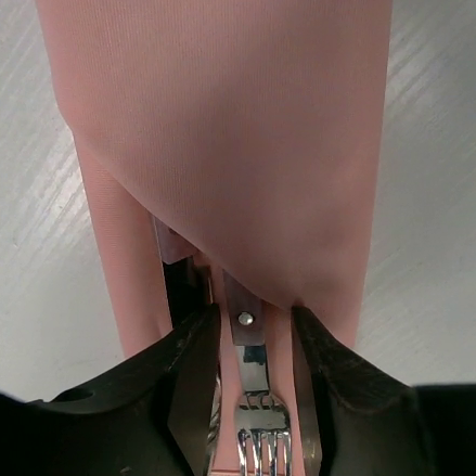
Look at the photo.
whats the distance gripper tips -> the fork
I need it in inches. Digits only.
2.1
